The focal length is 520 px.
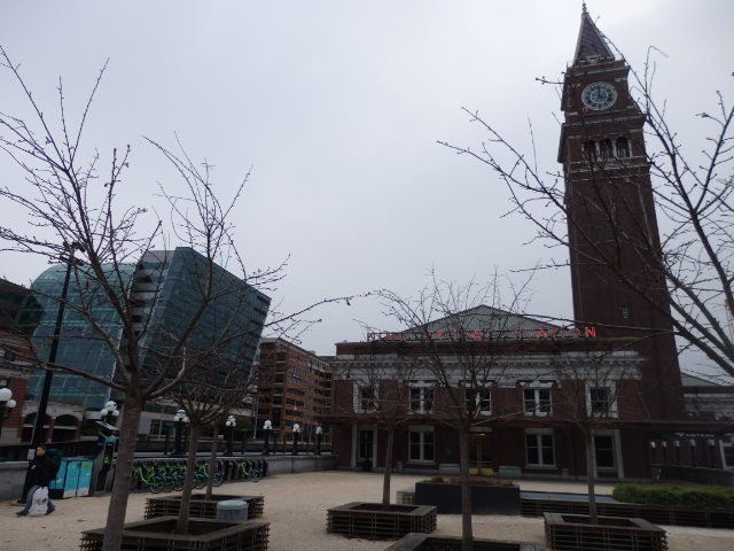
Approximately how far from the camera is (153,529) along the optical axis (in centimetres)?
904

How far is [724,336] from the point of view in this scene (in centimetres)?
395

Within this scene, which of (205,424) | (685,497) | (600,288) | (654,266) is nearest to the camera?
(654,266)

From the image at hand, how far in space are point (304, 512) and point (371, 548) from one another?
5.33m

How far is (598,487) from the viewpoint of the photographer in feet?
93.1

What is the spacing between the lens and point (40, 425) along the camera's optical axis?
53.6 feet

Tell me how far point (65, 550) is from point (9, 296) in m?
33.6

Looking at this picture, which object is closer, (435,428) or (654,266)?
(654,266)

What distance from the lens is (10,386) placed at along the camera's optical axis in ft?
143

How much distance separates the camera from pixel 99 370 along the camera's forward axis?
66.4 m

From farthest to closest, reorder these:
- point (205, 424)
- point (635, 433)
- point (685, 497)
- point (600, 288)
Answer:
point (600, 288), point (635, 433), point (685, 497), point (205, 424)

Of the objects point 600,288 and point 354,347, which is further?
point 600,288

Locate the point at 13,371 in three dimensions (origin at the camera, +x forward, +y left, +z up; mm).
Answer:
(43375, 29255, -7918)

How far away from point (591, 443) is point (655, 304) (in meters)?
11.9

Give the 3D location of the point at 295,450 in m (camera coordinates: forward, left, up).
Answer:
(36.06, 4.93, -12.02)

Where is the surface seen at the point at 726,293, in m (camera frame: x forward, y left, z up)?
(4.11, -2.82, -0.14)

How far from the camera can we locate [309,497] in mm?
19656

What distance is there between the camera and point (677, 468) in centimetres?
3391

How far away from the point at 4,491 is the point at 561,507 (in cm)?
1670

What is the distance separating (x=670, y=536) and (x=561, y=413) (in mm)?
21083

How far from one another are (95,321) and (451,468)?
109 feet

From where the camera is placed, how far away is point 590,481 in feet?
42.0

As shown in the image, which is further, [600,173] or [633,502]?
[633,502]
